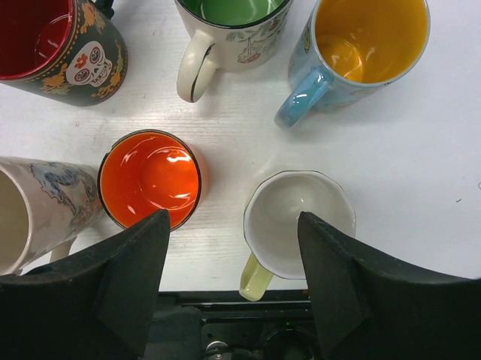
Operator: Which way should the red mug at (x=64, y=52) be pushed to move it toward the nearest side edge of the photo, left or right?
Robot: left
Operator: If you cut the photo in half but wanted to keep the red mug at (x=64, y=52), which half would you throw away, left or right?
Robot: right
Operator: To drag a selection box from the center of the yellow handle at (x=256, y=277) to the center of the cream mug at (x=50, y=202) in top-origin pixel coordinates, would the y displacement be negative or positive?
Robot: negative
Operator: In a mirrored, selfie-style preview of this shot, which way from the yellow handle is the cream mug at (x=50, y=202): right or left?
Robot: right
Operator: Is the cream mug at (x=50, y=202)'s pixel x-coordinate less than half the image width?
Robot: yes
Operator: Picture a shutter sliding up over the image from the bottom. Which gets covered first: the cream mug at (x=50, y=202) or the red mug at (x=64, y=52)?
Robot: the cream mug
